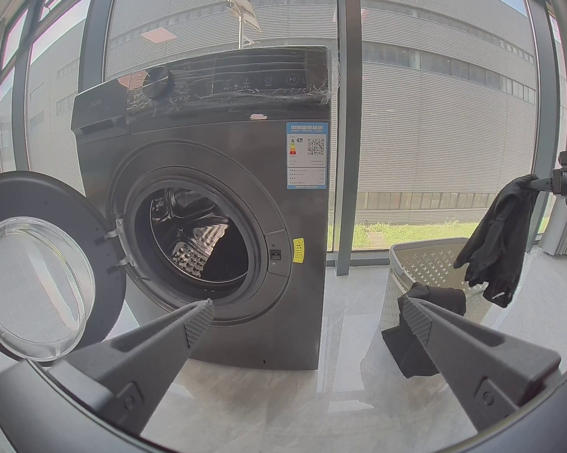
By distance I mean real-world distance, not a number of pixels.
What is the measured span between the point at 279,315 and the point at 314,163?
360mm

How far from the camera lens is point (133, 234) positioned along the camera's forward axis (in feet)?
1.417

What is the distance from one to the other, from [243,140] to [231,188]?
0.295ft

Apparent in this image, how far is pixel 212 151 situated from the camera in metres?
0.328

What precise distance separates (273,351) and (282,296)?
0.229 m

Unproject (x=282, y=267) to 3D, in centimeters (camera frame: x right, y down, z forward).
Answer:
(-0.2, 8.4, 41.8)

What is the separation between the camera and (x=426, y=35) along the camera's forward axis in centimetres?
54.8

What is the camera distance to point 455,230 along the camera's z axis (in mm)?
1026

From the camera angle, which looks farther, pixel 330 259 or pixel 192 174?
pixel 330 259

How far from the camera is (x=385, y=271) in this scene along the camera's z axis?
1.026 metres

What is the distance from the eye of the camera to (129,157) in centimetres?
34.8

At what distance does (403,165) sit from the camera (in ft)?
2.862

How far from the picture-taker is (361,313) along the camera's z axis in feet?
2.638

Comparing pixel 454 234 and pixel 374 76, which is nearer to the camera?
pixel 374 76

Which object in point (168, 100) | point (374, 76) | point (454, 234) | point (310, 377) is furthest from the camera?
point (454, 234)

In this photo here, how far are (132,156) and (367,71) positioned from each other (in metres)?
0.921

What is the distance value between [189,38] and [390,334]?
1.490 m

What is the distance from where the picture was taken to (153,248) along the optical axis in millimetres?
502

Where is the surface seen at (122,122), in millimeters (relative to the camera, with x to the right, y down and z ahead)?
(-324, -191, 311)

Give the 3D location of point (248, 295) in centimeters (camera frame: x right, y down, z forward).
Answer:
(-8.1, 16.0, 46.4)

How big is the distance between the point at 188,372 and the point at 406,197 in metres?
1.229

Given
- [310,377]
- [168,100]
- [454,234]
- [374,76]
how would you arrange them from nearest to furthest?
[168,100], [310,377], [374,76], [454,234]
